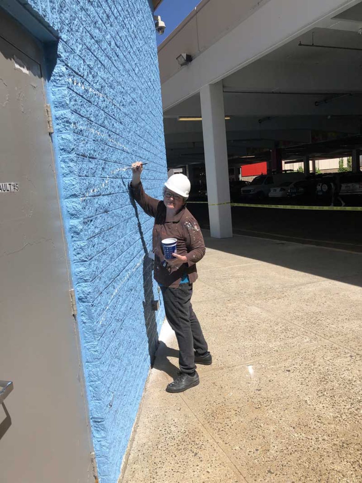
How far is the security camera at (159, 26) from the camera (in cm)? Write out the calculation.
Endpoints: (158, 15), (161, 34)
True size ≈ 33.4 cm
Apparent size = √((161 − 158)² + (34 − 15)²) = 19 px
Focal length ≈ 370 px
Depth = focal length × true size ÷ apparent size = 370 × 33.4 ÷ 19 = 650.4 cm
